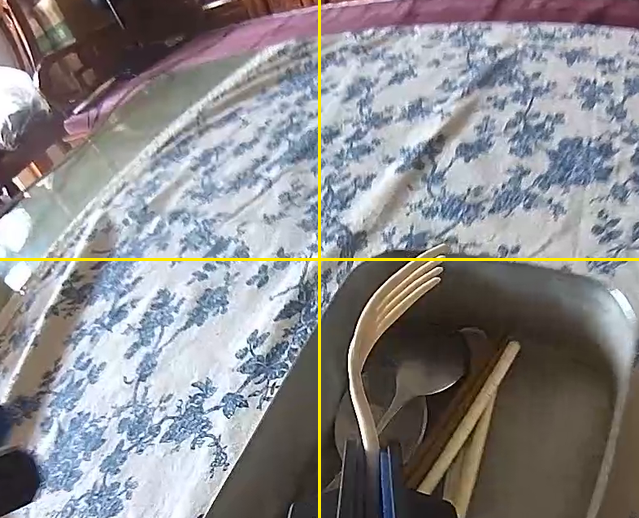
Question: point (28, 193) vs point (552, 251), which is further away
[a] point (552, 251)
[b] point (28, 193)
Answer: b

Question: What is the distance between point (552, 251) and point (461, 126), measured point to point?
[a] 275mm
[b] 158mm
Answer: b

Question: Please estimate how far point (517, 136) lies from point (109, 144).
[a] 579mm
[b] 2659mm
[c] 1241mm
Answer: a

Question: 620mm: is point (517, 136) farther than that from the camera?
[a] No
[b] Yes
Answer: a

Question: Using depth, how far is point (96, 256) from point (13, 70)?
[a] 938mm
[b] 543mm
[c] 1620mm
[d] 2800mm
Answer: c

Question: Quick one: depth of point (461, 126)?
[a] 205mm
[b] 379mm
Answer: b

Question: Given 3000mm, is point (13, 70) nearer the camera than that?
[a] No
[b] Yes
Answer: b

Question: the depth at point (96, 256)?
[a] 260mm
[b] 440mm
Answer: b

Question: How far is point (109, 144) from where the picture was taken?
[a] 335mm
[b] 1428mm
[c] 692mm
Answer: c

